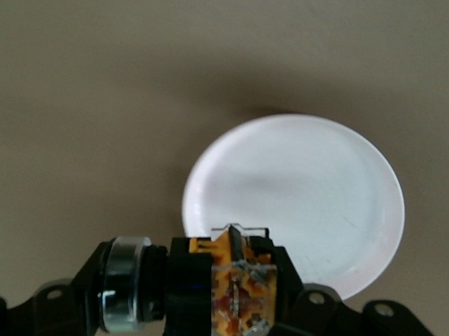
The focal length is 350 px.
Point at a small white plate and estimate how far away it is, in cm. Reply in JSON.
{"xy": [300, 176], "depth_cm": 30.0}
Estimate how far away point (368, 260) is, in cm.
30.7
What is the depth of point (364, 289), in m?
0.322
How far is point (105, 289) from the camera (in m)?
0.124
